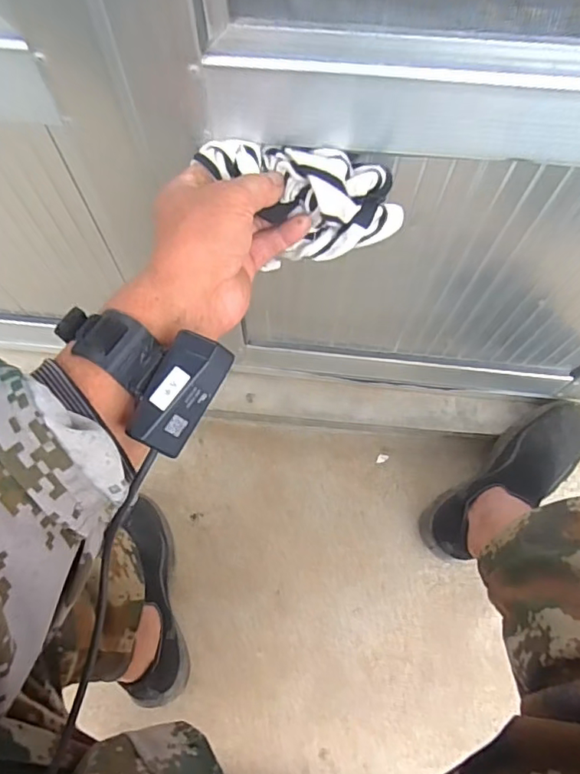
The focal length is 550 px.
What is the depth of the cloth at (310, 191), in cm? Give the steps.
Endpoints: (192, 162), (393, 180)
True span ≈ 15.7 cm
Span in the image = √((393 - 192)² + (180 - 162)²) = 202 px
Depth = focal length × true span / span in the image = 550 × 15.7 / 202 = 42.7 cm
